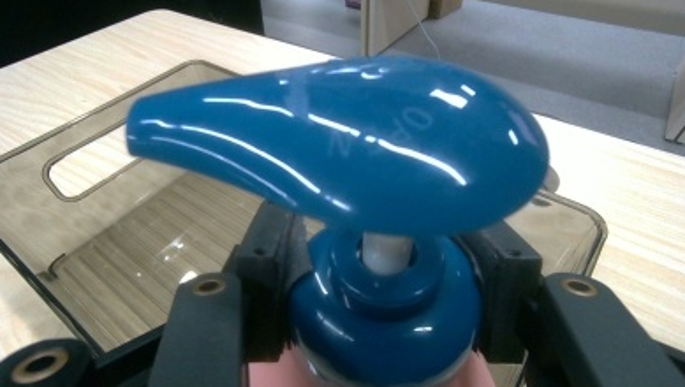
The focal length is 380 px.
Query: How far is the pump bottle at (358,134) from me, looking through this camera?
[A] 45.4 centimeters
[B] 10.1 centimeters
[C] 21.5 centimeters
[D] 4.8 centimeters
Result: [D]
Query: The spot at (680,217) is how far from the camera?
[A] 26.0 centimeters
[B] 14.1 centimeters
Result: [A]
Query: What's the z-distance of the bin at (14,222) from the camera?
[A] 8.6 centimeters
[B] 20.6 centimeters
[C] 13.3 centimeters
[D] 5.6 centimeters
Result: [B]
